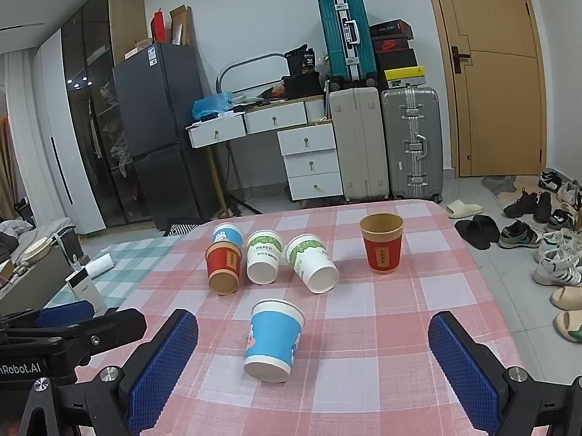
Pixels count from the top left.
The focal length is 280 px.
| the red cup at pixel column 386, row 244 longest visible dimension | 10.2 centimetres. |
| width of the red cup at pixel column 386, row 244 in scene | 6.0 centimetres. |
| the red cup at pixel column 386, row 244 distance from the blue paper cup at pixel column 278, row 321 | 21.3 centimetres. |
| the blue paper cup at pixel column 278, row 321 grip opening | 5.8 centimetres. |
